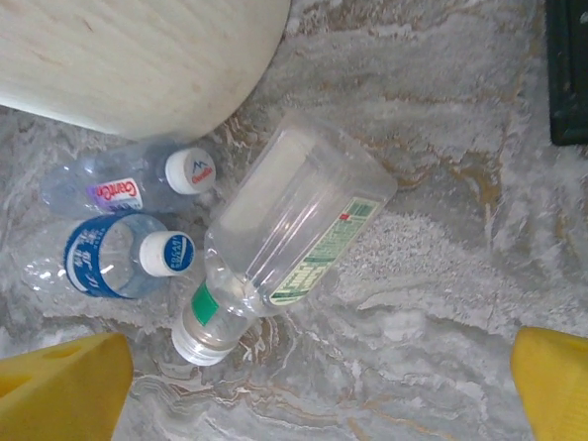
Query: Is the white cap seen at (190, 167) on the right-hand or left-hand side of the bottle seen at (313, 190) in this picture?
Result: left
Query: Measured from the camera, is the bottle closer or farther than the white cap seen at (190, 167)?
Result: closer
